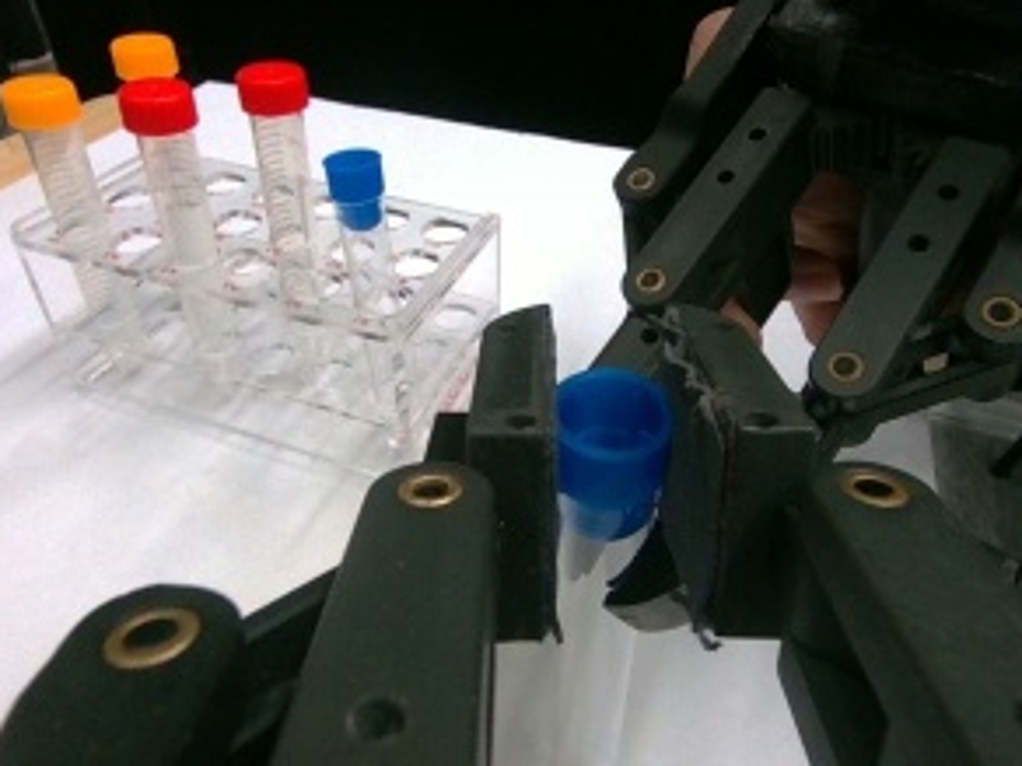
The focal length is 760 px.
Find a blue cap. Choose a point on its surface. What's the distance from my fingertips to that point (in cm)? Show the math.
Where the fingertips would meet: pixel (605, 391), depth ≈ 11.2 cm
Blue cap: pixel (351, 166), depth ≈ 21.1 cm
Forward = object depth - fingertip depth = 21.1 - 11.2 = 9.9 cm
Right of the fingertips ≈ -6.1 cm
Down from the fingertips ≈ -5.7 cm
Total distance = sqrt(forward^2 + right^2 + down^2) = sqrt(9.9^2 + (-6.1)^2 + (-5.7)^2) = 13.0 cm
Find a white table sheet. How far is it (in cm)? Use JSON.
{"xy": [8, 498], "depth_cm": 25.9}
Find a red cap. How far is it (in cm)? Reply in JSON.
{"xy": [155, 99], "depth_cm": 21.8}
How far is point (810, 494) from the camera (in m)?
0.071
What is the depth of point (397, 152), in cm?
48.6
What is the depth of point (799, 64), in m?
0.139
